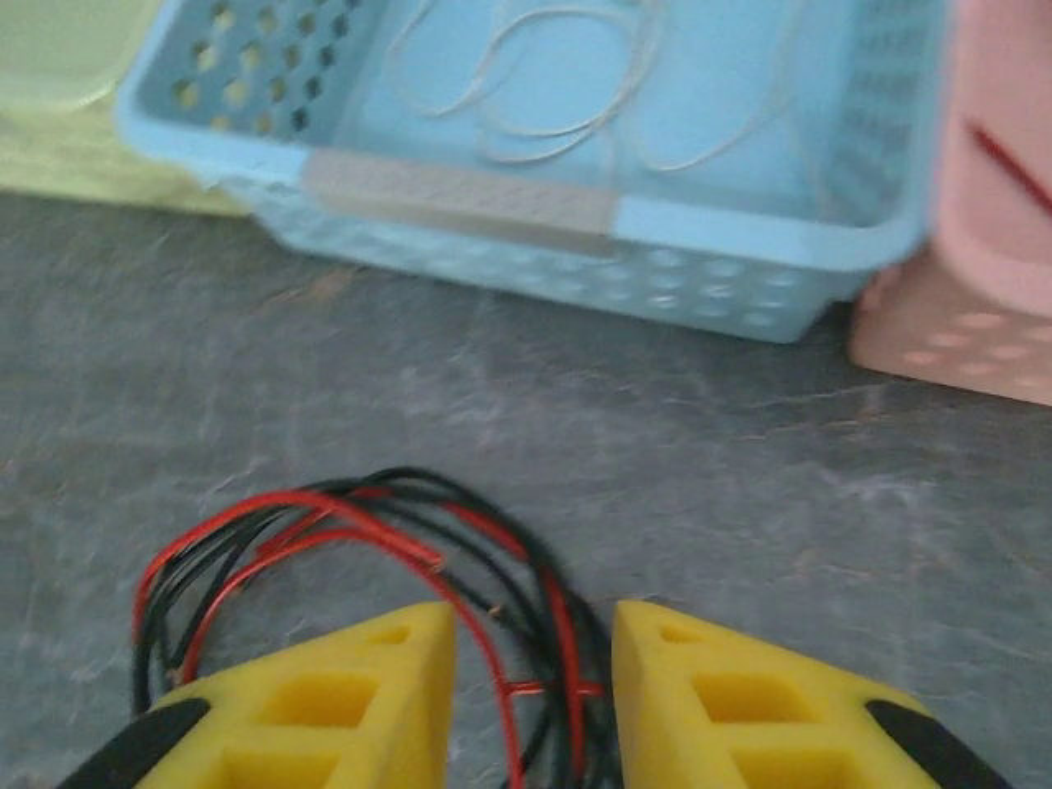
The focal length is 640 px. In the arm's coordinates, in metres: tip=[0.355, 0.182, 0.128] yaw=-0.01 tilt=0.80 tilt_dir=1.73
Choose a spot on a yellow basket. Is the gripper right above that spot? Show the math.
Yellow basket: pixel (68, 53)
Where the gripper would land: (594, 619)
Offset right in the image ≈ -0.241 m
Offset up in the image ≈ 0.253 m
Image right, in the arm's axes = (cos(yaw), sin(yaw)) = (cos(-0.01), sin(-0.01)) = (1.000, -0.010)
Image up, in the arm's axes = (-sin(yaw), cos(yaw)) = (0.010, 1.000)
Move = offset right × image right + offset up × image up = -0.241 × (1.000, -0.010) + 0.253 × (0.010, 1.000) = (-0.238, 0.255) m
Goal = tip + move = (0.355, 0.182) + (-0.238, 0.255) = (0.117, 0.437) m
Distance to move = √((-0.238)² + 0.255²) = 0.349 m
Lined up (within 0.02 m)? 0.349 ≥ 0.02, so no
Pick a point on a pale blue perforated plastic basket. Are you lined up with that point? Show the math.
Pale blue perforated plastic basket: pixel (268, 97)
Where the gripper would land: (594, 619)
Offset right in the image ≈ -0.106 m
Offset up in the image ≈ 0.174 m
Image right, in the arm's axes = (cos(yaw), sin(yaw)) = (cos(-0.01), sin(-0.01)) = (1.000, -0.010)
Image up, in the arm's axes = (-sin(yaw), cos(yaw)) = (0.010, 1.000)
Move = offset right × image right + offset up × image up = -0.106 × (1.000, -0.010) + 0.174 × (0.010, 1.000) = (-0.104, 0.175) m
Goal = tip + move = (0.355, 0.182) + (-0.104, 0.175) = (0.251, 0.357) m
Distance to move = √((-0.104)² + 0.175²) = 0.204 m
Lined up (within 0.02 m)? 0.204 ≥ 0.02, so no
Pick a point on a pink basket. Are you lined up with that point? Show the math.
Pink basket: pixel (959, 316)
Where the gripper would land: (594, 619)
Offset right in the image ≈ 0.092 m
Offset up in the image ≈ 0.068 m
Image right, in the arm's axes = (cos(yaw), sin(yaw)) = (cos(-0.01), sin(-0.01)) = (1.000, -0.010)
Image up, in the arm's axes = (-sin(yaw), cos(yaw)) = (0.010, 1.000)
Move = offset right × image right + offset up × image up = 0.092 × (1.000, -0.010) + 0.068 × (0.010, 1.000) = (0.093, 0.067) m
Goal = tip + move = (0.355, 0.182) + (0.093, 0.067) = (0.448, 0.249) m
Distance to move = √(0.093² + 0.067²) = 0.115 m
Lined up (within 0.02 m)? 0.115 ≥ 0.02, so no
